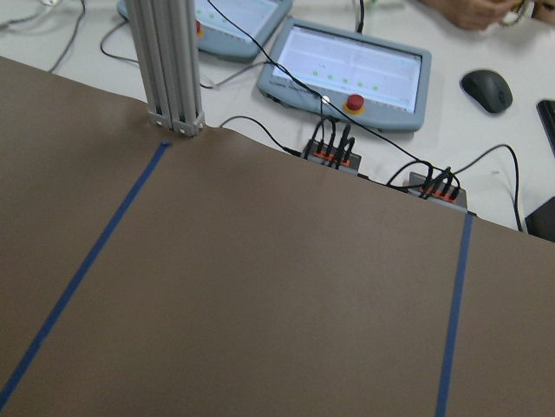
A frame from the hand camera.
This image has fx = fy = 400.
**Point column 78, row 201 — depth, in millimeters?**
472

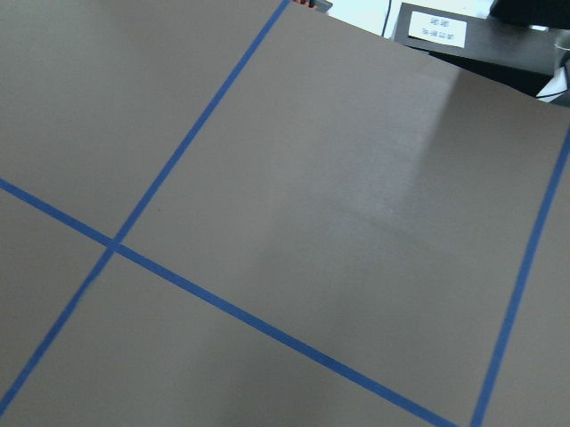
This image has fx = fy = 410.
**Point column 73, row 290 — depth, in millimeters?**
427

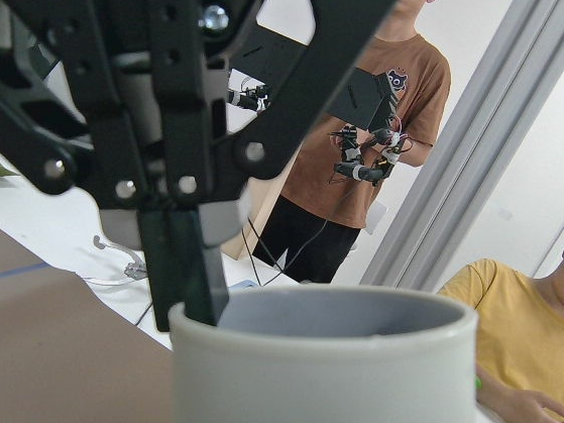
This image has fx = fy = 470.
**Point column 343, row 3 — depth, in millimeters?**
98

